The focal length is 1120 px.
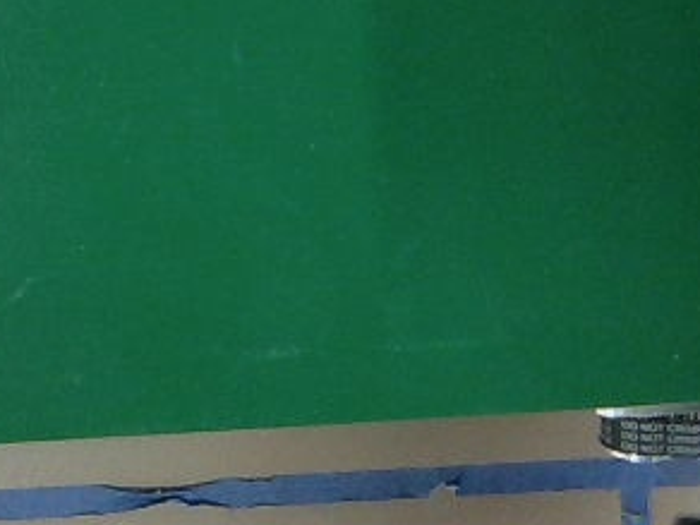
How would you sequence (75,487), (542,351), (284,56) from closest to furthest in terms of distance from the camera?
1. (284,56)
2. (542,351)
3. (75,487)

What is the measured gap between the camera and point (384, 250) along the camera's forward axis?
0.861ft

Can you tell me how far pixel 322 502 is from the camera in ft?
1.157

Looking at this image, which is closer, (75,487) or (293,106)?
(293,106)

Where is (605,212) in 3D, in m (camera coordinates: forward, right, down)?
(0.269, 0.059, -0.012)

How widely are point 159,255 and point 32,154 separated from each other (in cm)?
3.7

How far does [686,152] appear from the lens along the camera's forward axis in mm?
269

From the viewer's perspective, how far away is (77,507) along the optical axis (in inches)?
13.47

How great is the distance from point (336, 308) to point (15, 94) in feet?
0.291

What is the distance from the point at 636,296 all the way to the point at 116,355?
12.3 centimetres

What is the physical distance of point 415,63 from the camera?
255 mm

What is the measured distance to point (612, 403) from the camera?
0.276 m

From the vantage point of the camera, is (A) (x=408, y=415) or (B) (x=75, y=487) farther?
(B) (x=75, y=487)

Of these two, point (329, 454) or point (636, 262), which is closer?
point (636, 262)

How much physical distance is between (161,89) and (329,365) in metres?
0.075

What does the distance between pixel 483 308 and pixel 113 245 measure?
87 mm

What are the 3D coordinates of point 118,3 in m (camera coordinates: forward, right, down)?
(0.242, -0.052, -0.058)

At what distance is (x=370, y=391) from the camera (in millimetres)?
267

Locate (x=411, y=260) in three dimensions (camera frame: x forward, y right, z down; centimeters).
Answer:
(26.4, 1.4, -0.1)

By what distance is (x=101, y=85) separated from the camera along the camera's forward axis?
24.6cm

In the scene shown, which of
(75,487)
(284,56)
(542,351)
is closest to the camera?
(284,56)

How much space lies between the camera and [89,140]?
0.813 ft

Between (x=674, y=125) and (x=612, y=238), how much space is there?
0.030m
